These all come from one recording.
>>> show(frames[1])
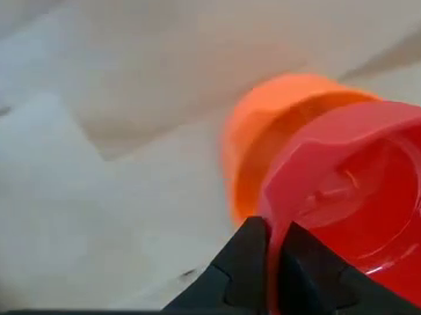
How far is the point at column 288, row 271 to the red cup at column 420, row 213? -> 7.6 centimetres
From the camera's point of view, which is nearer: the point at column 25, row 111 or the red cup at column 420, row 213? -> the red cup at column 420, row 213
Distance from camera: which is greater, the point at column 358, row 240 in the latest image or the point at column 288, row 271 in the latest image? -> the point at column 358, row 240 in the latest image
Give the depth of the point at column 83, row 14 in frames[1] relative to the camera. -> 16.9 centimetres
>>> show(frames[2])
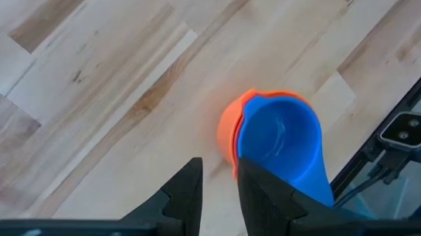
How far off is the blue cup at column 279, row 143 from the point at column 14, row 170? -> 24.2 centimetres
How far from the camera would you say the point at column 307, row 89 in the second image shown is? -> 27.6 centimetres
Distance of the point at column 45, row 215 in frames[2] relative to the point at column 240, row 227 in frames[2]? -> 19.3 centimetres
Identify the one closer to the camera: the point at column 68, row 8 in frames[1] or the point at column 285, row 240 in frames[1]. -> the point at column 285, row 240 in frames[1]
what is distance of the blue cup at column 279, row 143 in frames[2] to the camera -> 25.1 centimetres
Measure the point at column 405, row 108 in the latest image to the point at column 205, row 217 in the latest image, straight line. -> 27.6 centimetres
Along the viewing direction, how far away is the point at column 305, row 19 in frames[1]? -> 18.3 centimetres
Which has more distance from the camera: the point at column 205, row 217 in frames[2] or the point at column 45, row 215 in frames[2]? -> the point at column 205, row 217 in frames[2]
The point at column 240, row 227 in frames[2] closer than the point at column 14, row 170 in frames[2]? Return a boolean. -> false
